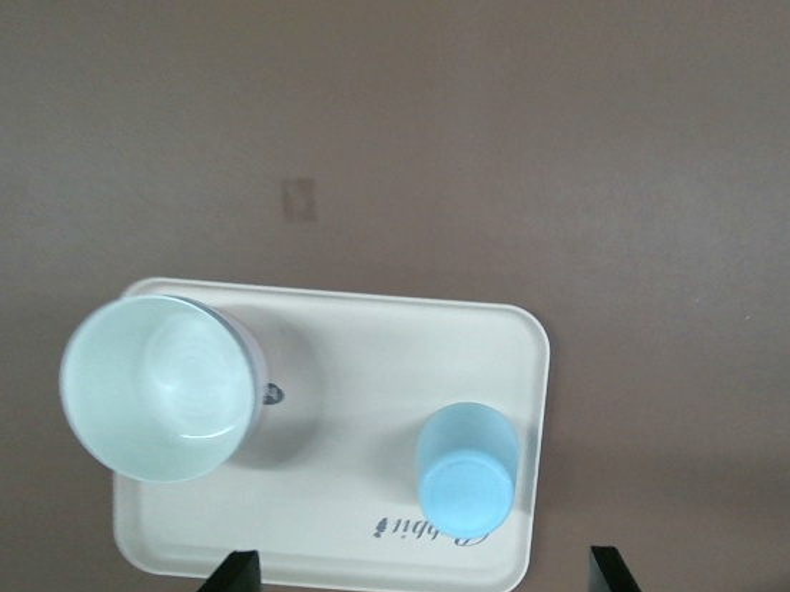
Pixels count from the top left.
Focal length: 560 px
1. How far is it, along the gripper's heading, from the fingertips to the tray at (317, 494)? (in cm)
approx. 24.1 centimetres
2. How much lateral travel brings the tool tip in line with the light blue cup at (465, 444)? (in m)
0.012 metres to the right
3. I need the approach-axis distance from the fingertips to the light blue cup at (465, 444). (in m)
approx. 0.170 metres
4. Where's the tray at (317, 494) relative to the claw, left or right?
left
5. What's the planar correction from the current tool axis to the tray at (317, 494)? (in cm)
9.8 centimetres to the left / 6.6 centimetres down
